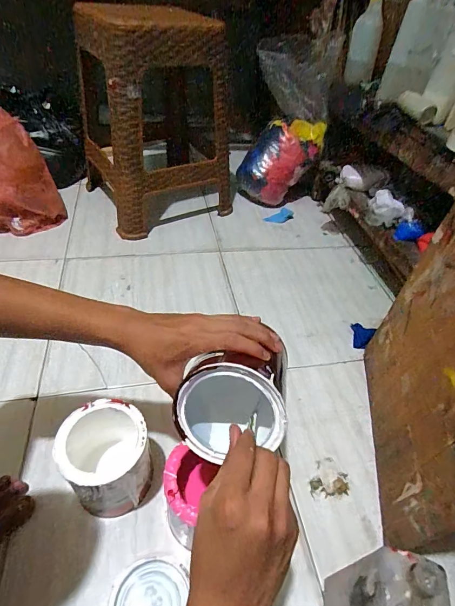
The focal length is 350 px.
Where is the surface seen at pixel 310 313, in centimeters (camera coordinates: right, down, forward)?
(19.8, 2.5, 83.7)

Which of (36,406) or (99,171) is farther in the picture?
(99,171)

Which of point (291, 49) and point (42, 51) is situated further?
point (291, 49)

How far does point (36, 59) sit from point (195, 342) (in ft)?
3.371

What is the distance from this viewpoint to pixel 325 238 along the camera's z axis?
1.113m

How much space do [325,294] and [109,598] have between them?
2.335 ft

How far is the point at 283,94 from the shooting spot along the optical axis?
3.470 feet

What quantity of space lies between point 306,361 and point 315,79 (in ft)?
2.787

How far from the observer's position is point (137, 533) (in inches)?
19.09

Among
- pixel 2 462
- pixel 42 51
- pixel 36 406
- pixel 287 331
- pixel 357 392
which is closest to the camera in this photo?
pixel 2 462

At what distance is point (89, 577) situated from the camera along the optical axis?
450mm

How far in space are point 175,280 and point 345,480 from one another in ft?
1.863

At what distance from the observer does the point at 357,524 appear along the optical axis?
515 millimetres

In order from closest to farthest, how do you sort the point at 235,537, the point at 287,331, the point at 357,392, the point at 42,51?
the point at 235,537 < the point at 357,392 < the point at 287,331 < the point at 42,51

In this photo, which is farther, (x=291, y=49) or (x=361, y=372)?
(x=291, y=49)

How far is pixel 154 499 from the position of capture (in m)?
0.510

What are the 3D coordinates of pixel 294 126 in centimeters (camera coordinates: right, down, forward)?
(20.3, -53.6, 107.1)

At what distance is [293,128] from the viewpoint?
1073mm

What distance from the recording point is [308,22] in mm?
1000

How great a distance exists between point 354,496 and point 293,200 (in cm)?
91.4

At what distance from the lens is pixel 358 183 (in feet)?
3.198

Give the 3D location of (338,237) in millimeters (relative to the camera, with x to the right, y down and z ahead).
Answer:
(352, -206, 1118)

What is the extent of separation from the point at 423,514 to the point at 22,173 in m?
1.051
